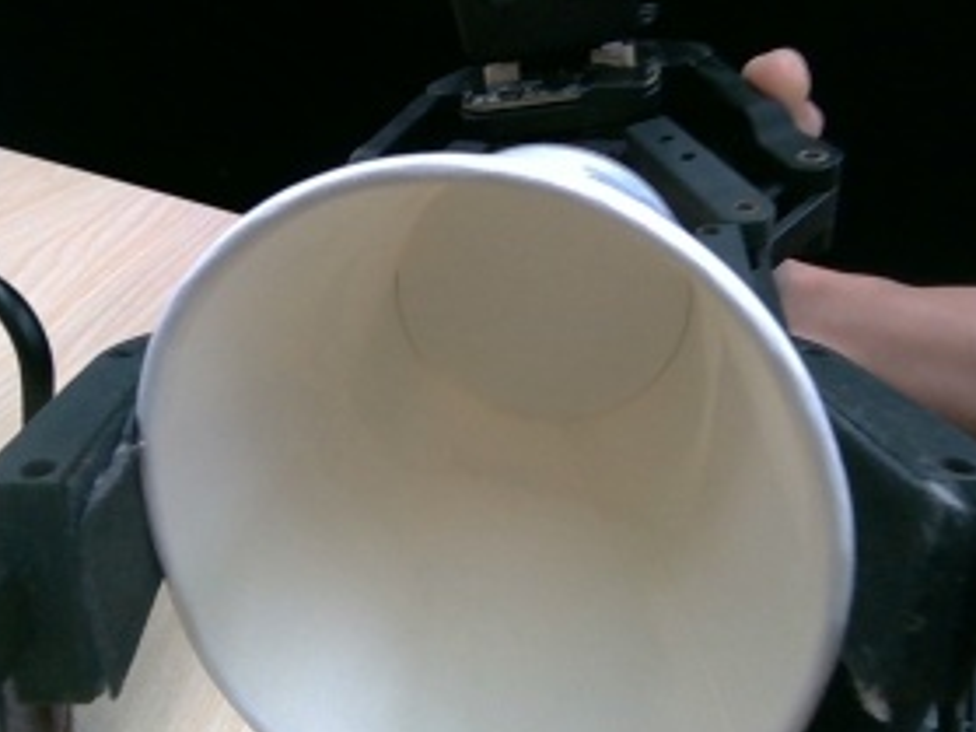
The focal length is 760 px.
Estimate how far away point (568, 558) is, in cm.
9.7
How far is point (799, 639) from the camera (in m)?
0.064
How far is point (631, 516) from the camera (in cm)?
9.5
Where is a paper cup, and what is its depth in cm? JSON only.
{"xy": [491, 453], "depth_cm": 11.4}
